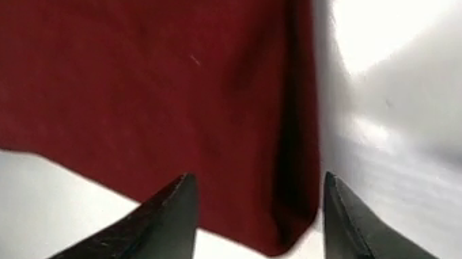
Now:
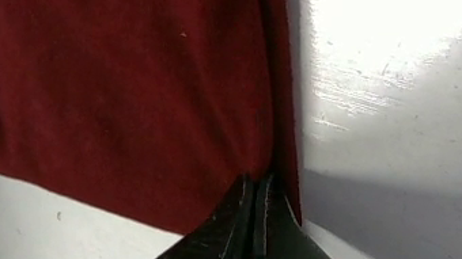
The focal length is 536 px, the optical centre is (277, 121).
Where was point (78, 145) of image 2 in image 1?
[145, 168]
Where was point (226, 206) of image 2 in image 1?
on the gripper
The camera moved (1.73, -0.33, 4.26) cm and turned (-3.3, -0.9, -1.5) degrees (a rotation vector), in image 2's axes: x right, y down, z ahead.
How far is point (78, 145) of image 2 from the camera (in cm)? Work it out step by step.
In image 1: (145, 168)
Lens distortion: small
With the camera's turn undone = (145, 168) rotated by (3.3, 0.9, 1.5) degrees = (154, 134)
Parallax in x = 154 - 78 = 76 px
Pixels from centre = 154 - 277 = -123 px
Depth = (focal length × move right - pixels from centre × move ahead) / parallax = (536 × 1.73 - (-123) × 4.26) / 76 = (927.28 - (-523.98)) / 76 = 1451.26 / 76 = 19.1 cm
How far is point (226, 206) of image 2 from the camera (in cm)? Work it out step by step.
In image 1: it moves with the camera, so can't triangulate
Estimated depth ≈ 11.8 cm
